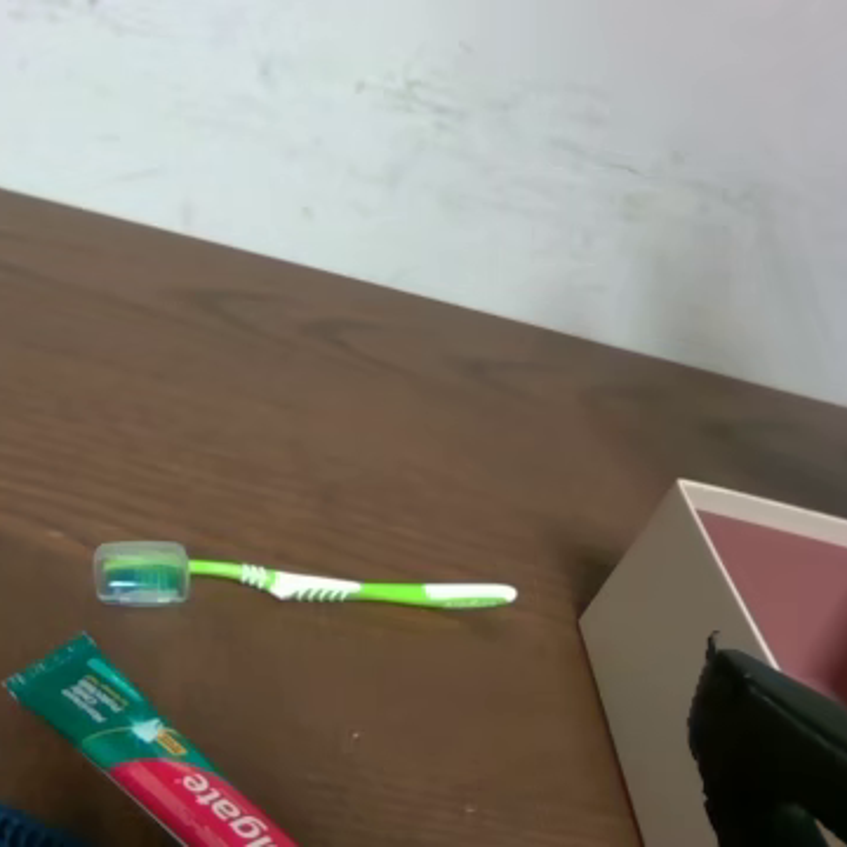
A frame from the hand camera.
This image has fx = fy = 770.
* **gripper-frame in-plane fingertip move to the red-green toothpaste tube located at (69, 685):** Left: 8.3 centimeters; down: 12.0 centimeters.
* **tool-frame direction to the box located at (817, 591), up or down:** Down.
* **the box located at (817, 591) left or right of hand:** Right.
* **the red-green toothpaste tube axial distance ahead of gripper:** 12.2 centimeters.
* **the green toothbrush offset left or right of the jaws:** Left: 6.8 centimeters.
